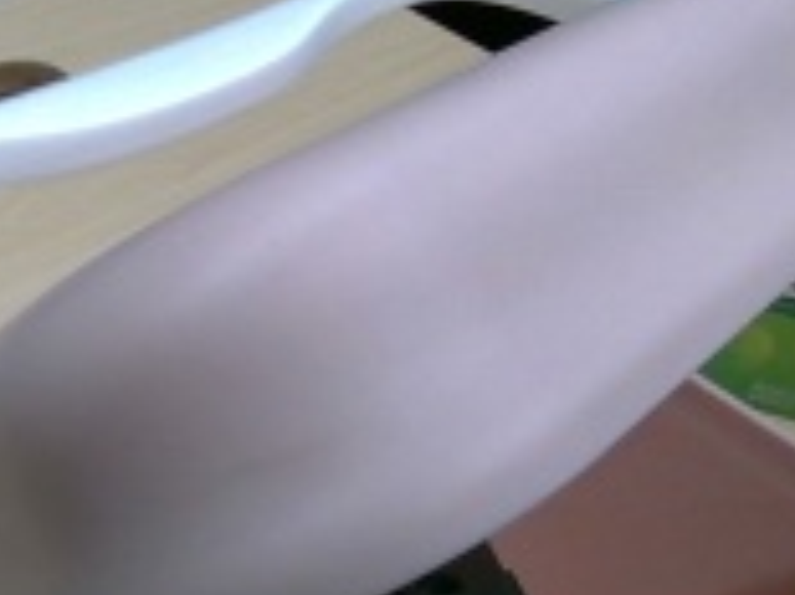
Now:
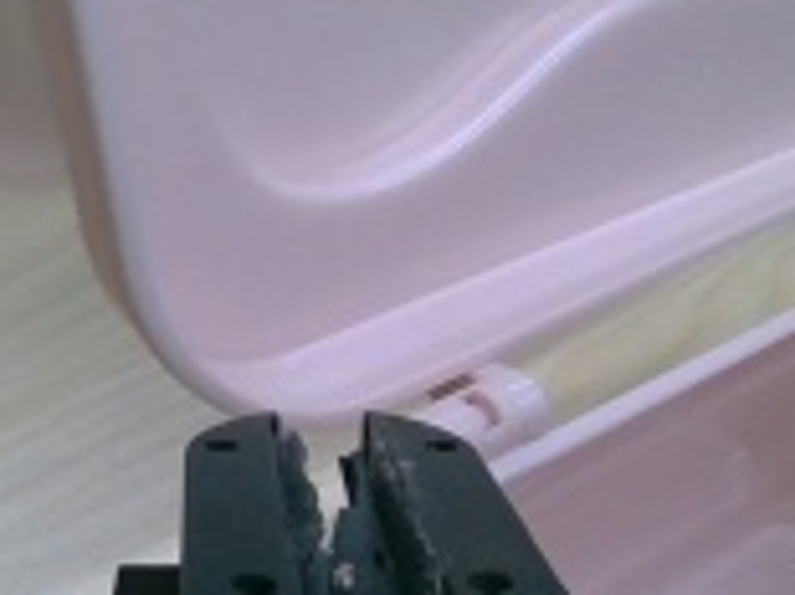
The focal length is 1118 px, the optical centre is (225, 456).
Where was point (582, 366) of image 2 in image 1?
hidden
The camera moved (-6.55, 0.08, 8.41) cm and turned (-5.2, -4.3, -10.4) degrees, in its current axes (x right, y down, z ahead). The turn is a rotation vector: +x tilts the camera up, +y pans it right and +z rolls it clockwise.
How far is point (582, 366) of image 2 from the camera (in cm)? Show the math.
Match in image 1: hidden, so can't triangulate
Depth by eye ≈ 32.2 cm
